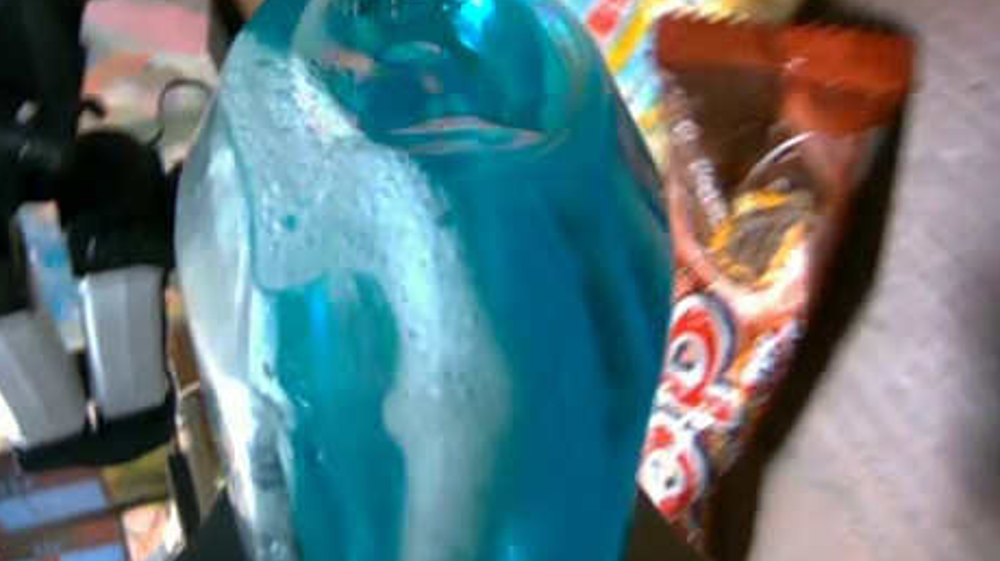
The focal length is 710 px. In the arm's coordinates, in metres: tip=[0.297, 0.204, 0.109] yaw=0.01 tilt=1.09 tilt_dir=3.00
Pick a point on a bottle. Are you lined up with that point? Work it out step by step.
Bottle: pixel (431, 251)
Spot straight below the gripper: (902, 295)
Error right in the image ≈ 0.016 m (measured in the arm's xy plane; from this camera angle, the point appears left of the landing spot)
Error up in the image ≈ 0.037 m
Image right, in the arm's axes = (cos(yaw), sin(yaw)) = (cos(0.01), sin(0.01)) = (1.000, 0.010)
Image up, in the arm's axes = (-sin(yaw), cos(yaw)) = (-0.010, 1.000)
Move = error right × image right + error up × image up = 0.016 × (1.000, 0.010) + 0.037 × (-0.010, 1.000) = (0.016, 0.037) m
New position = tip + move = (0.297, 0.204) + (0.016, 0.037) = (0.313, 0.241) m
Distance to move = √(0.016² + 0.037²) = 0.040 m
Lined up (within 0.02 m)? 0.040 ≥ 0.02, so no
